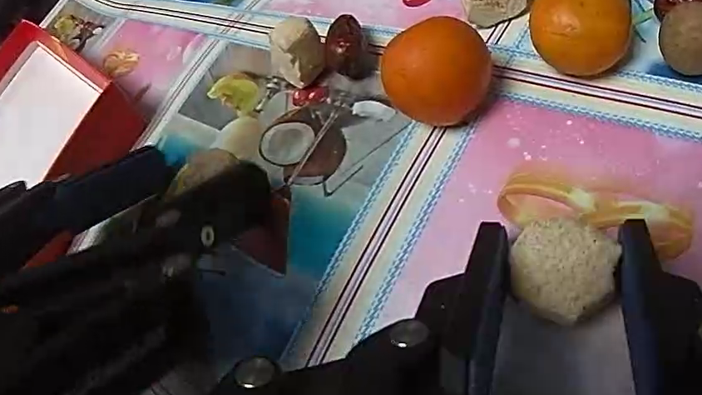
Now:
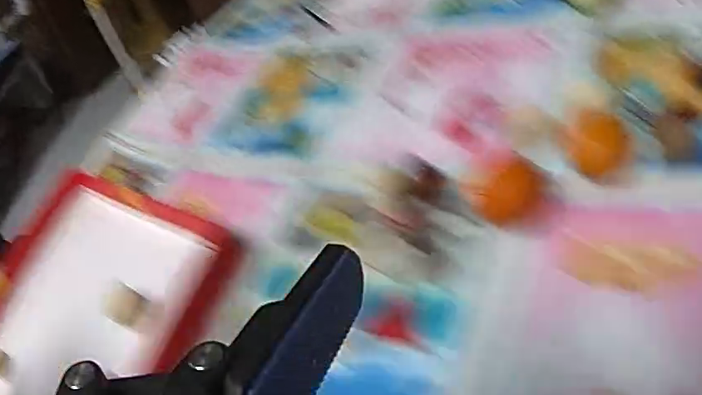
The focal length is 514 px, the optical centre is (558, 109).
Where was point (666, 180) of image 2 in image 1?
[671, 93]
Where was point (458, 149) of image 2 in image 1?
[402, 10]
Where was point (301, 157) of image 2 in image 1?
[236, 8]
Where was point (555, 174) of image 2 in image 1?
[513, 57]
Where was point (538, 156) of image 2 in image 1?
[498, 29]
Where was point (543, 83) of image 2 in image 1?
out of view
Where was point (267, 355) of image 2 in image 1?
on the gripper
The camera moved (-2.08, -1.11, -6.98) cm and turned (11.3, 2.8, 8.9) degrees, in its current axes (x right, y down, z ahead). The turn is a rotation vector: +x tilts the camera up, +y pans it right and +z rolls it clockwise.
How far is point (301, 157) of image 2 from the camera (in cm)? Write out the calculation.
Match in image 1: (236, 8)
Lens distortion: too large to triangulate
Depth by eye ≈ 28.3 cm
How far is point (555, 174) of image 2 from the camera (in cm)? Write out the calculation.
Match in image 1: (513, 57)
Lens distortion: small
Without the rotation = (513, 57) rotated by (-11.3, -2.8, -8.9) degrees = (488, 168)
Parallax in x = 488 - 555 = -67 px
Pixels from centre = 488 - 558 = -70 px
Depth = (focal length · move right - pixels from centre · move ahead) / parallax = (514 · (-2.08) - (-70) · (-6.98)) / (-67) = (-1069.12 - 488.6) / (-67) = -1557.72 / (-67) = 23.2 cm
